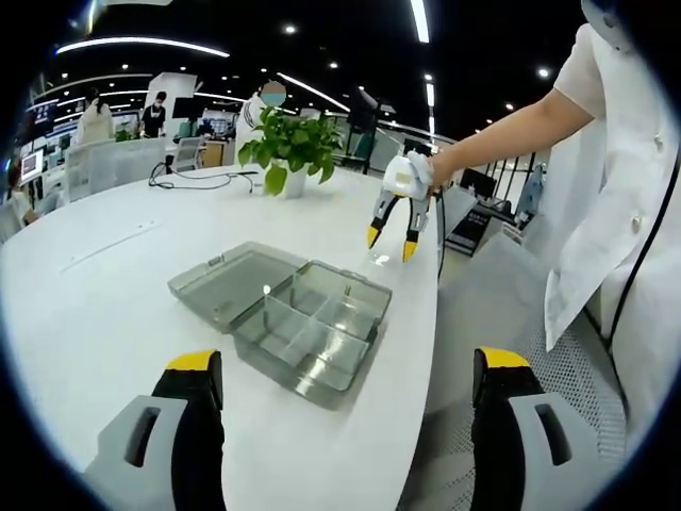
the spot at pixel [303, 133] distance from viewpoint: 59 centimeters
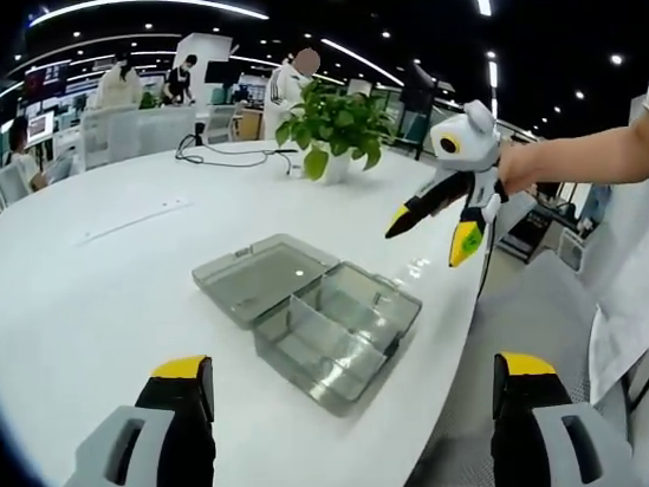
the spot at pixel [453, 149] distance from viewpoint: 25 centimeters
